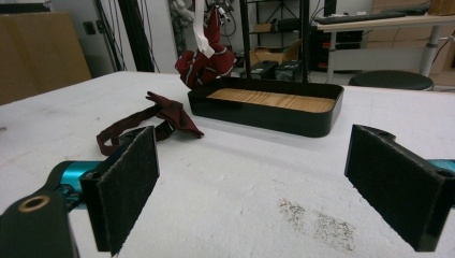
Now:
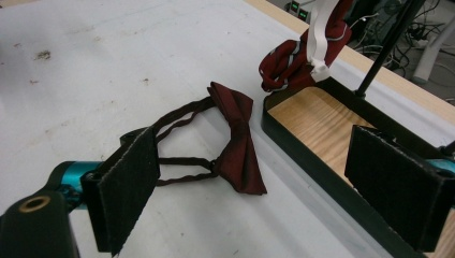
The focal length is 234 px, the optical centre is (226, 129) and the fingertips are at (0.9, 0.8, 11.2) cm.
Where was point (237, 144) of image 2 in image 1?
[173, 109]
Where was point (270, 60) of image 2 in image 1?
[180, 62]
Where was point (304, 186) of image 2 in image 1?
[230, 127]
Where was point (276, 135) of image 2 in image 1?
[204, 109]
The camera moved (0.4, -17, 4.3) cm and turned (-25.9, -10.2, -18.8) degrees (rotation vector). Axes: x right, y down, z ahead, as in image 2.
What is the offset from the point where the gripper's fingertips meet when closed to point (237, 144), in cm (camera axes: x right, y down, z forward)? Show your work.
In image 1: (173, 109)
Lens distortion: small
With the camera's turn undone = (173, 109) rotated by (25.9, 10.2, 18.8) degrees = (240, -19)
Shift in y = -19 - 144 = -163 px
Pixels from centre = -19 - 129 = -148 px
Depth = (focal length * move down - pixels from centre * move ahead) / shift = (234 * (-17) - (-148) * 4.3) / (-163) = (-3978 - (-636.4)) / (-163) = -3341.6 / (-163) = 20.5 cm
Right of the camera = (x - centre x) * depth / focal length = (237 - 226) * 20.5 / 234 = 1.0 cm
Down from the camera = (y - centre y) * depth / focal length = (144 - 129) * 20.5 / 234 = 1.3 cm
Offset = (right, down, depth) - fingertips = (1.0, 1.3, 20.5) - (0.9, 0.8, 11.2) = (0.1, 0.5, 9.3) cm
Is that point where the fingertips would close? no
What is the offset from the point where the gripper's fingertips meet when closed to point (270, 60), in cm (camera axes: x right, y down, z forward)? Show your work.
In image 1: (180, 62)
Lens distortion: small
With the camera's turn undone = (180, 62) rotated by (25.9, 10.2, 18.8) degrees = (267, -86)
Shift in y = -86 - 60 = -146 px
Pixels from centre = -86 - 129 = -215 px
Depth = (focal length * move down - pixels from centre * move ahead) / shift = (234 * (-17) - (-215) * 4.3) / (-146) = (-3978 - (-924.5)) / (-146) = -3053.5 / (-146) = 20.9 cm
Right of the camera = (x - centre x) * depth / focal length = (270 - 226) * 20.9 / 234 = 3.9 cm
Down from the camera = (y - centre y) * depth / focal length = (60 - 129) * 20.9 / 234 = -6.2 cm
Offset = (right, down, depth) - fingertips = (3.9, -6.2, 20.9) - (0.9, 0.8, 11.2) = (3.0, -7.0, 9.7) cm
Is that point where the fingertips would close? no
